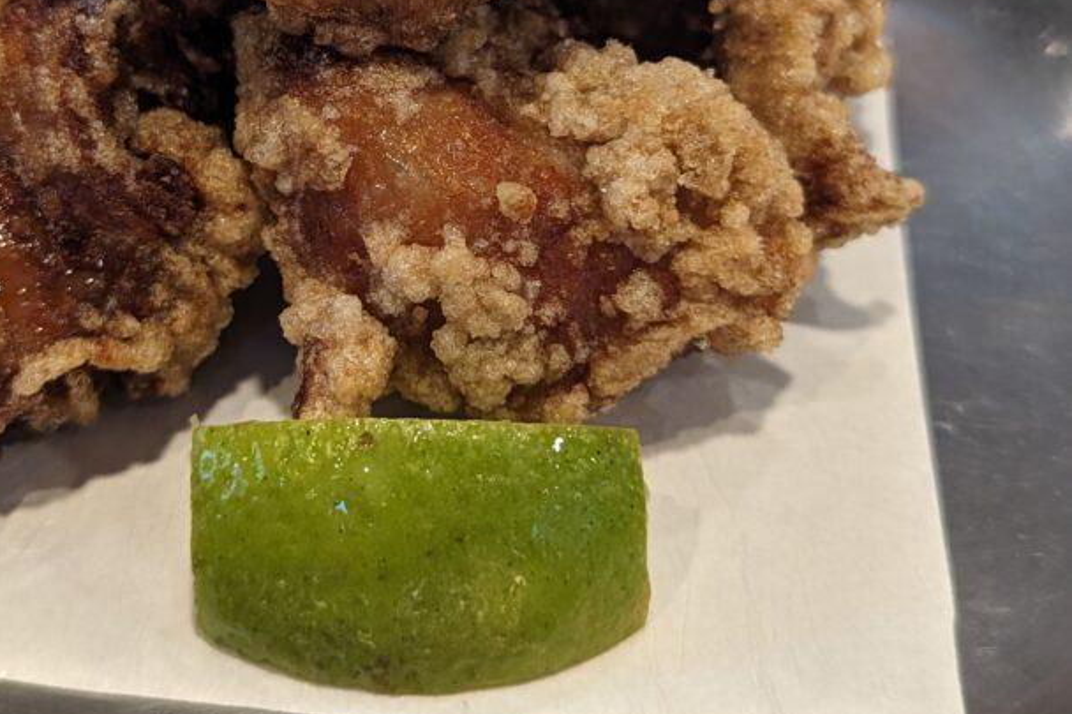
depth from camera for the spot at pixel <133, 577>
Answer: Roughly 0.270 m from the viewpoint.
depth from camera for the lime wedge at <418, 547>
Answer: Roughly 0.256 m from the viewpoint.
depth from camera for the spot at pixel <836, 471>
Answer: Roughly 0.279 m from the viewpoint.
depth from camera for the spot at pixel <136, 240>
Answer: Roughly 0.279 m from the viewpoint.
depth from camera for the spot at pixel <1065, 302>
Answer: Roughly 0.291 m from the viewpoint.
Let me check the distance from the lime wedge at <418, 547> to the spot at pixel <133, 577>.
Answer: Somewhere around 0.034 m.
